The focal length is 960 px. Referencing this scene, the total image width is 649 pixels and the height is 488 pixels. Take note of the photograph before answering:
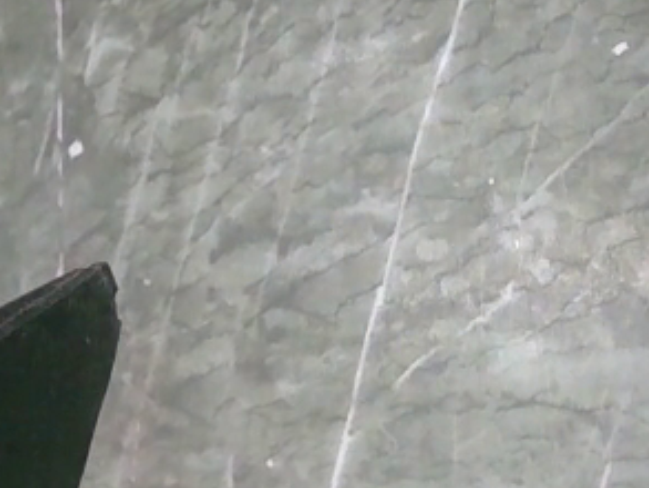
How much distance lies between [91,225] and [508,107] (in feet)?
0.536

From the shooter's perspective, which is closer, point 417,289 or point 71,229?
point 417,289

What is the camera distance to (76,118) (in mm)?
355

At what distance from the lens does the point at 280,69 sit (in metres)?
0.300

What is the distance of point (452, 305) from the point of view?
26.1cm

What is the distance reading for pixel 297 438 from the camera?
11.41 inches

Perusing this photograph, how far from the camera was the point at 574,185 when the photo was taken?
0.241 meters

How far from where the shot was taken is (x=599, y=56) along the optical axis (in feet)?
0.781

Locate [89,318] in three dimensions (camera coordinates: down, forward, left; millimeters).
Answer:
(10, 144, 33)

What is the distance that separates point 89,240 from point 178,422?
7.4 cm

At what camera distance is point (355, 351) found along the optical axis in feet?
0.916

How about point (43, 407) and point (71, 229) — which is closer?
point (43, 407)

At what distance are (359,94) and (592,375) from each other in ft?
0.345

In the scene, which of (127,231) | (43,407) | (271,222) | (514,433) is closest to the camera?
(43,407)

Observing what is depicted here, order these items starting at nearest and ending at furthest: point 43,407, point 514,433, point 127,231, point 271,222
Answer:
point 43,407 < point 514,433 < point 271,222 < point 127,231

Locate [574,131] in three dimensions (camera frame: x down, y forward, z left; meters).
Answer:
(-0.029, 0.241, -0.065)

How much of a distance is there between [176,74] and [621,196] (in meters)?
0.161

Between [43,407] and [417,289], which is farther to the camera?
[417,289]

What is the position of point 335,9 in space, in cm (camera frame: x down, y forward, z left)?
(-7.1, 28.8, -0.4)

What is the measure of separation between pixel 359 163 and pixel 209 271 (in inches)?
2.58

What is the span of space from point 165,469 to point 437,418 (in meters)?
0.103

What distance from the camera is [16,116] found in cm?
37.5

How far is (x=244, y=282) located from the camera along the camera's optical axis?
0.305 m
